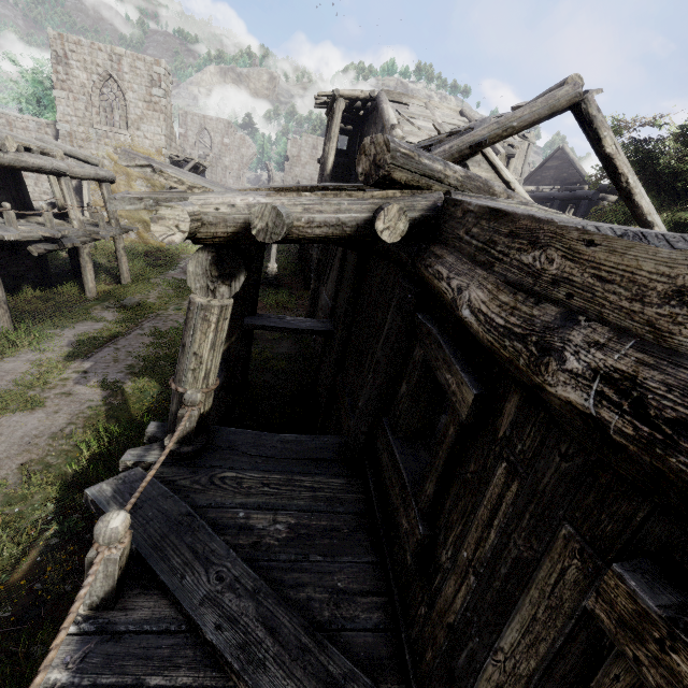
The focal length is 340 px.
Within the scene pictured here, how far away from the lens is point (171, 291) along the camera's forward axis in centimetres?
1642

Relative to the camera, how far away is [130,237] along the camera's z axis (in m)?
24.4

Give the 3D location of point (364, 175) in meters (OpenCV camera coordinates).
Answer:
(0.20, -1.62, 3.32)

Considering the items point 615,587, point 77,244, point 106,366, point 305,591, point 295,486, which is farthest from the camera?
point 77,244

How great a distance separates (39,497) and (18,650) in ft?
7.98

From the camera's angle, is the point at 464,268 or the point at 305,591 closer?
the point at 464,268

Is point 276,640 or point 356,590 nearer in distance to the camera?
point 276,640

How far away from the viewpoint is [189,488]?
11.4ft

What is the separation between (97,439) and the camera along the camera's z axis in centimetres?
667

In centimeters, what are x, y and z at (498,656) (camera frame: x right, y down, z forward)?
(74, 149, 164)

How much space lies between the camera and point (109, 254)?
21828 millimetres

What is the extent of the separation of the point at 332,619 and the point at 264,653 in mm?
558

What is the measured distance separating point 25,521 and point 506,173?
1542 cm

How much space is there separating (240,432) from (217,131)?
49716 mm

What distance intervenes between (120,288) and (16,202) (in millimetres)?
4458

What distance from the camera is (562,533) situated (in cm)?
143

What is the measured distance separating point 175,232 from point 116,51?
89.3ft

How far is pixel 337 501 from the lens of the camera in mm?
3631

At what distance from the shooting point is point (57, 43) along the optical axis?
1989cm

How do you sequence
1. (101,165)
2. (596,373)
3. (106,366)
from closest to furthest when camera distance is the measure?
(596,373)
(106,366)
(101,165)

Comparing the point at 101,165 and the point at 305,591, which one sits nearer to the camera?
the point at 305,591

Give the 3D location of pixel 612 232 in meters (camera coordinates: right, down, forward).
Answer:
(1.10, -0.46, 1.41)

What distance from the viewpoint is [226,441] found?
13.6 ft
